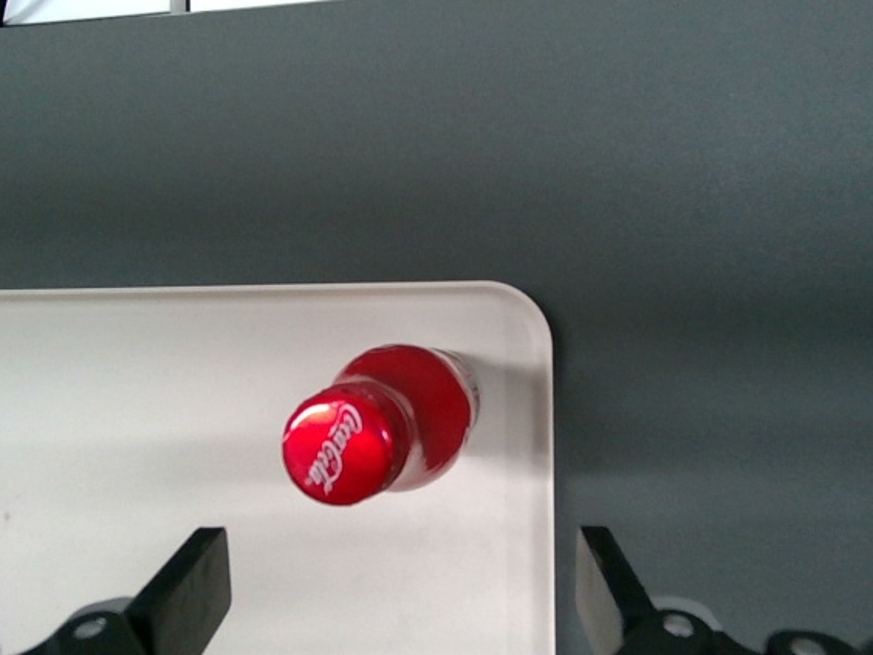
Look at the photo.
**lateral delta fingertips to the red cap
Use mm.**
left: 14 mm

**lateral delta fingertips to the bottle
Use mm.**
left: 2 mm

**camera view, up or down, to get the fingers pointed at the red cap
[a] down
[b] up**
[b] up

